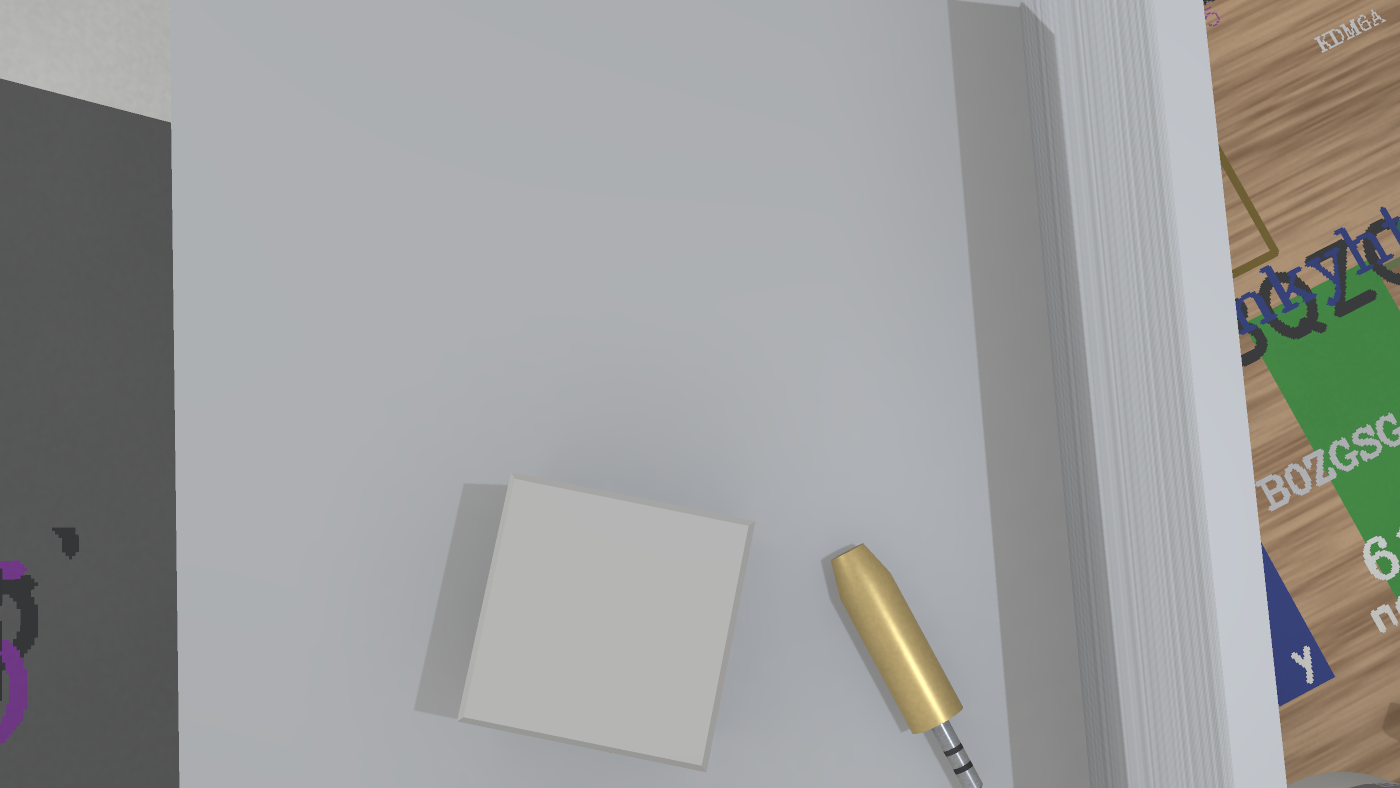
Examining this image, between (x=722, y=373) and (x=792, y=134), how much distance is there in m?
0.048

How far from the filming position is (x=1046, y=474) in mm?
267

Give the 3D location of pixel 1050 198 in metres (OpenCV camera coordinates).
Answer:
(0.065, -0.036, 0.264)

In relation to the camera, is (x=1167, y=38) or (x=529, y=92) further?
(x=529, y=92)

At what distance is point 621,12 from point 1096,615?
144 mm

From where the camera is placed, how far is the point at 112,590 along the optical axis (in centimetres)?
14.5

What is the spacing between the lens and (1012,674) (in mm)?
263

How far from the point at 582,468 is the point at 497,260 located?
4.3cm

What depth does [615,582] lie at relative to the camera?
0.737 feet

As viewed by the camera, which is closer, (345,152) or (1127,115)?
(1127,115)

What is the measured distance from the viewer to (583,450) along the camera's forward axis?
267mm

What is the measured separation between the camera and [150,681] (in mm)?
148

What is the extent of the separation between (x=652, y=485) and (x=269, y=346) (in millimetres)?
77

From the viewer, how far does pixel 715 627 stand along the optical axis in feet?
0.735

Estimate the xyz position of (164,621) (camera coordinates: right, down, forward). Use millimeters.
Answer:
(-56, 24, 150)

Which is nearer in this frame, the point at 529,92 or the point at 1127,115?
the point at 1127,115

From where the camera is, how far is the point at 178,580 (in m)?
0.263

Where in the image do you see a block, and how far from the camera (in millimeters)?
(607, 622), 224 millimeters
